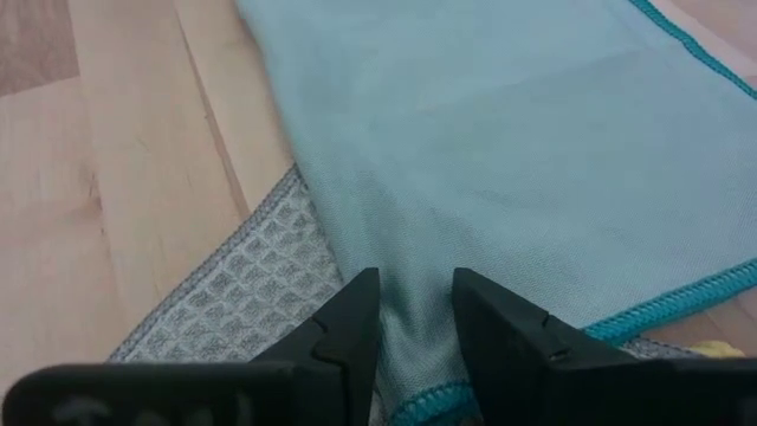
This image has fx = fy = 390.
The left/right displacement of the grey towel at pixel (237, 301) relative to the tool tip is 0.051 metres left.
